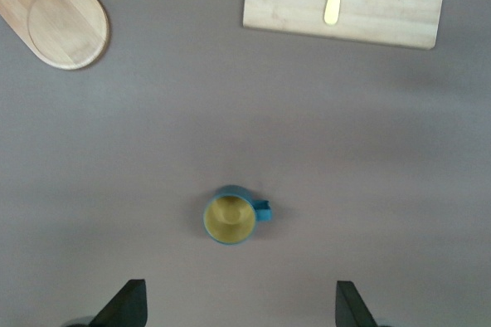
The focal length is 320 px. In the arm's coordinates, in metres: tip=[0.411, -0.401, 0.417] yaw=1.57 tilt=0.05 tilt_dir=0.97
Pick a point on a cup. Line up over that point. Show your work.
Cup: pixel (231, 215)
Spot straight below the gripper: (245, 184)
Error right in the picture ≈ -0.026 m
Error up in the picture ≈ -0.053 m
Picture right, in the arm's axes = (cos(yaw), sin(yaw)) = (cos(1.57), sin(1.57)) = (0.001, 1.000)
Picture up, in the arm's axes = (-sin(yaw), cos(yaw)) = (-1.000, 0.001)
Move = error right · picture right + error up · picture up = -0.026 · (0.001, 1.000) + (-0.053) · (-1.000, 0.001) = (0.053, -0.026) m
New position = tip + move = (0.411, -0.401) + (0.053, -0.026) = (0.464, -0.427) m
Distance to move = √(0.053² + (-0.026)²) = 0.059 m
Lined up before the move (within 0.02 m)? 0.059 ≥ 0.02, so no
